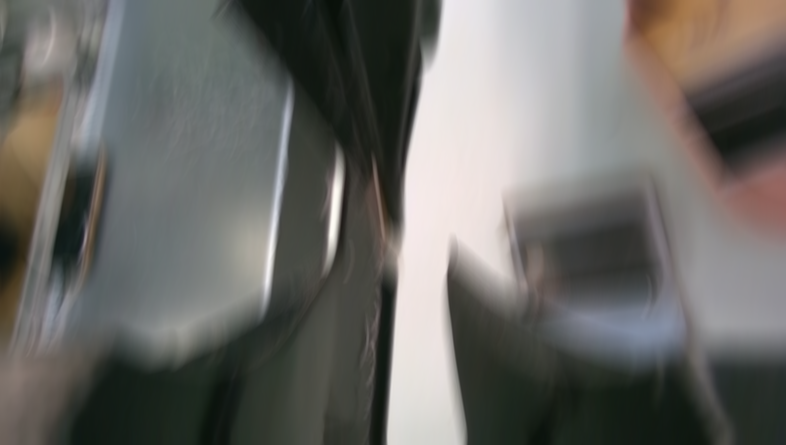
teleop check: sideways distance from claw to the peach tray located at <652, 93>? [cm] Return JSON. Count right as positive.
{"right_cm": 17.1}
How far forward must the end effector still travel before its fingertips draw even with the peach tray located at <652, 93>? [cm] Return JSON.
{"estimate_cm": 14.9}
